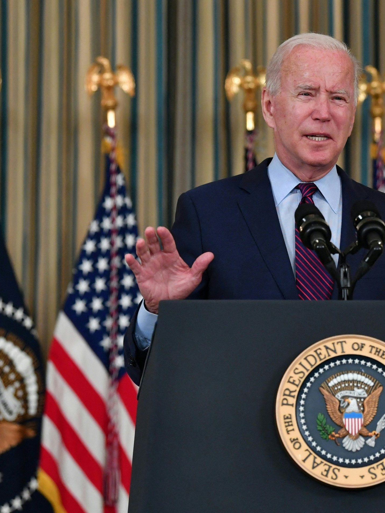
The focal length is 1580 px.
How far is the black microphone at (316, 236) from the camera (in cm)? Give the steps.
Opposite edges: (305, 202), (334, 279)
Physical span across the line of sight ≈ 14.8 cm
Span in pixels = √((334 − 305)² + (279 − 202)²) = 82 px
Distance = focal length × physical span ÷ span in pixels = 1580 × 14.8 ÷ 82 = 285.2 cm
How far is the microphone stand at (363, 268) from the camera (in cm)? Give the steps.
Opposite edges: (377, 240), (339, 298)
Physical span across the line of sight ≈ 12.5 cm
Span in pixels = √((377 − 339)² + (298 − 240)²) = 69 px
Distance = focal length × physical span ÷ span in pixels = 1580 × 12.5 ÷ 69 = 286.2 cm
